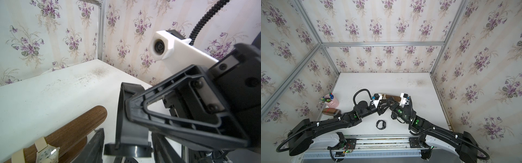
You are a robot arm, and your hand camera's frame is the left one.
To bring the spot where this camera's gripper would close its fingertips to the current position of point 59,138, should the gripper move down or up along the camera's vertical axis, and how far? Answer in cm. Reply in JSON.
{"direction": "down", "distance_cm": 6.9}

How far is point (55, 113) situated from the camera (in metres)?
0.328

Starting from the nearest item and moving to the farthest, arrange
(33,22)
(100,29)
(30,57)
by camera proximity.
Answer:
(33,22) → (30,57) → (100,29)

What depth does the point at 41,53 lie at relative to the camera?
475 mm

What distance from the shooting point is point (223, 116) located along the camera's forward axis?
2.67 inches

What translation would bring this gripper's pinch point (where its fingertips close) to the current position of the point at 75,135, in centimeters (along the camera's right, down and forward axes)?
(-12.7, 7.2, 12.0)

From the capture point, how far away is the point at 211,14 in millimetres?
111

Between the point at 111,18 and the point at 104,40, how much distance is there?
0.164m

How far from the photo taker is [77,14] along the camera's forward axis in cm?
55.8

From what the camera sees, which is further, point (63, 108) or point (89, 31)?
point (89, 31)

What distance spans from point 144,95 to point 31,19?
61.0 centimetres

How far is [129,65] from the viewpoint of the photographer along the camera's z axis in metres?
0.743

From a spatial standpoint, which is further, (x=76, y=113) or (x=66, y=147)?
(x=76, y=113)

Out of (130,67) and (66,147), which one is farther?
(130,67)

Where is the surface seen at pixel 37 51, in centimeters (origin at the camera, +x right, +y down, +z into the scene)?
(-46.1, -13.7, 45.7)

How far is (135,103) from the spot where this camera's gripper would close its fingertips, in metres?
0.042

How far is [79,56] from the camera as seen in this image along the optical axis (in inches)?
26.68

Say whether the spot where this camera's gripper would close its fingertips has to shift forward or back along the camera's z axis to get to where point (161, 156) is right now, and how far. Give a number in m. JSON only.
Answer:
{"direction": "back", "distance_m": 0.020}

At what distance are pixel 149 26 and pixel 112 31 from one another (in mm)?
291

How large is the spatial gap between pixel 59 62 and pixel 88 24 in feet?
1.040

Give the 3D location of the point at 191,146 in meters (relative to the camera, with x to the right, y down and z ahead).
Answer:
(0.051, 0.051, 0.075)

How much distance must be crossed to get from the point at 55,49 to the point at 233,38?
92.2 cm

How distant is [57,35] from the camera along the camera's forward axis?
512mm

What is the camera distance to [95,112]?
27.1 cm

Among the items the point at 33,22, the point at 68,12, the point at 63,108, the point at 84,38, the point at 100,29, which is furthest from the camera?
the point at 100,29

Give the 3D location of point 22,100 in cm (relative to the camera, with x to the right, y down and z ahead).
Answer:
(-39.9, 7.1, 34.2)

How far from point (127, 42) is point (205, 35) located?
1.512 ft
